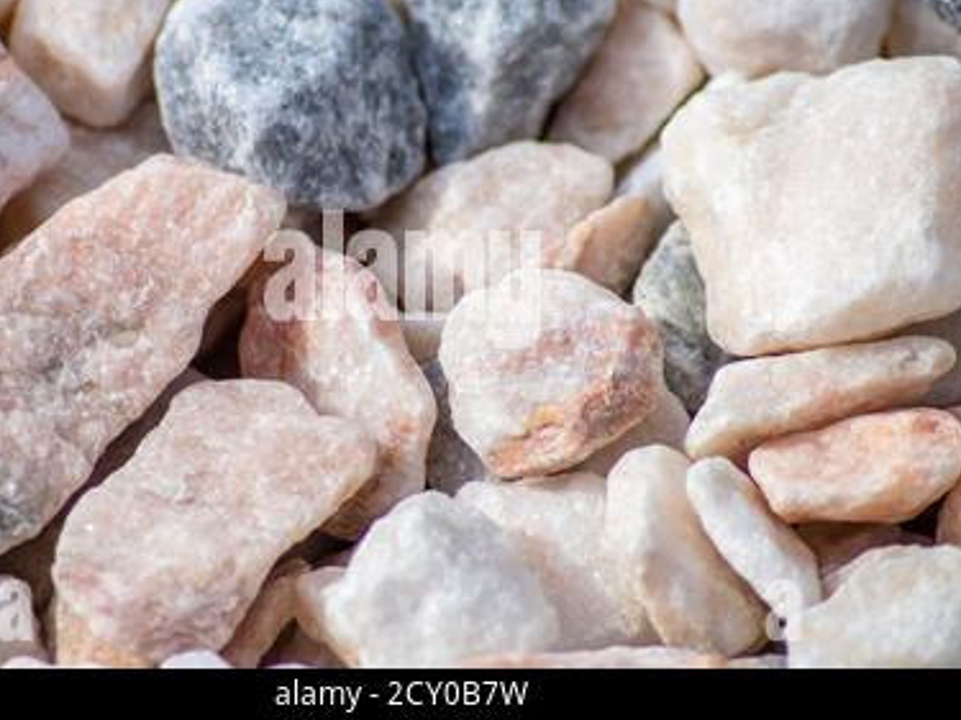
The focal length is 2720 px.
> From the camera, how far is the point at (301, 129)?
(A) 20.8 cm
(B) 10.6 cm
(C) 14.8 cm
(A) 20.8 cm
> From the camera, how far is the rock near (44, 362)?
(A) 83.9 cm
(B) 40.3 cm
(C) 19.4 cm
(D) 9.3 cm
(C) 19.4 cm
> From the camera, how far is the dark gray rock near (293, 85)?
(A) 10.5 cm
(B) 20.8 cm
(B) 20.8 cm
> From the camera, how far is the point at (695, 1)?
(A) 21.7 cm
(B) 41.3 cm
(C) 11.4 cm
(A) 21.7 cm
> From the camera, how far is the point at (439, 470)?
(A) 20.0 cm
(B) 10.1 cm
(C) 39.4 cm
(A) 20.0 cm
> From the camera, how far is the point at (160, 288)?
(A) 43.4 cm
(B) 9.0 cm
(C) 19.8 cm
(C) 19.8 cm
